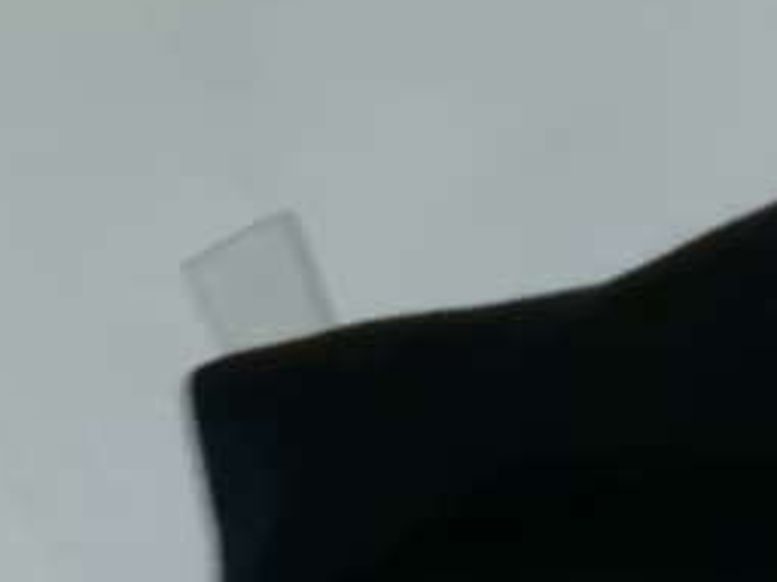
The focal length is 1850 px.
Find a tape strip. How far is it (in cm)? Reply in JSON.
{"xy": [257, 272], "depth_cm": 25.7}
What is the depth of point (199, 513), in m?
0.24
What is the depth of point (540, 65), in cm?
27.1
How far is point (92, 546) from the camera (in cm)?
23.7
